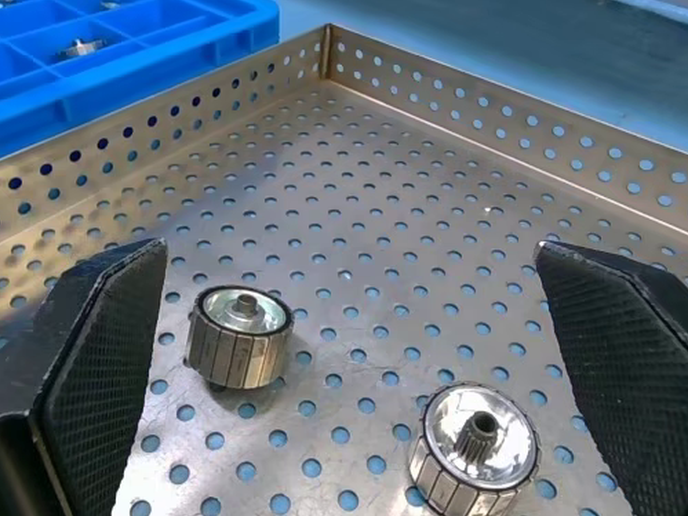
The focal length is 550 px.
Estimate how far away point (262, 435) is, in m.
0.18
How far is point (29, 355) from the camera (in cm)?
6.2
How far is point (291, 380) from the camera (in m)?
0.20
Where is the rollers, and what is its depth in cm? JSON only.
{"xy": [240, 334], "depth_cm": 17.8}
